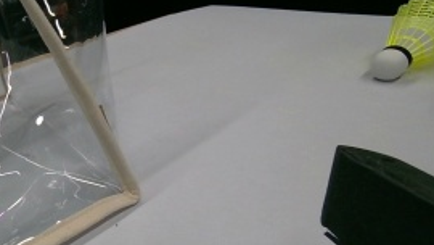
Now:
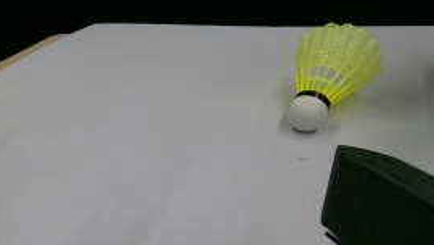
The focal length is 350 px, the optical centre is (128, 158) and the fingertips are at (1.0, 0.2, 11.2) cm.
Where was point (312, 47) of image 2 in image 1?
[407, 12]
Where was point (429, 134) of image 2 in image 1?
out of view
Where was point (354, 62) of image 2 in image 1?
out of view
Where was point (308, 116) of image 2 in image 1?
[389, 66]
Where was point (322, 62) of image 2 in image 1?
[412, 24]
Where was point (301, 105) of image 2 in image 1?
[384, 56]
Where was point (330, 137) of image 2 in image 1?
[406, 87]
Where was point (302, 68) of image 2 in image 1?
[394, 28]
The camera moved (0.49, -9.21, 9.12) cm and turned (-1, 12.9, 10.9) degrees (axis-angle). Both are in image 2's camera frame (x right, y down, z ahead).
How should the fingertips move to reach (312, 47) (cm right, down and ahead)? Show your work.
Match in image 1: (407, 12)
Lens distortion: small
With the camera's turn undone = (407, 12) rotated by (1, -12.9, -10.9) degrees = (271, -14)
Parallax in y = -14 − 47 = -61 px
Pixels from centre = -14 − 158 = -172 px
Depth = (focal length × move down − pixels from centre × move ahead) / parallax = (350 × (-9.21) − (-172) × 9.12) / (-61) = (-3223.5 − (-1568.64)) / (-61) = -1654.86 / (-61) = 27.1 cm
Right of the camera = (x − centre x) × depth / focal length = (312 − 128) × 27.1 / 350 = 14.2 cm
Down from the camera = (y − centre y) × depth / focal length = (47 − 158) × 27.1 / 350 = -8.6 cm
From the fingertips = (right, down, depth) − fingertips = (14.2, -8.6, 27.1) − (1.0, 0.2, 11.2) = (13.2, -8.8, 15.9) cm
Between the fingers? no
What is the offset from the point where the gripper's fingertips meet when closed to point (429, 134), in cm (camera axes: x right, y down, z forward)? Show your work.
Match in image 1: out of view, so can't triangulate
Estimated depth ≈ 24.5 cm
Right of the camera ≈ 21.3 cm
Down from the camera ≈ -1.7 cm
From the fingertips = (right, down, depth) − fingertips = (21.3, -1.7, 24.5) − (1.0, 0.2, 11.2) = (20.3, -1.9, 13.3) cm
Between the fingers? no
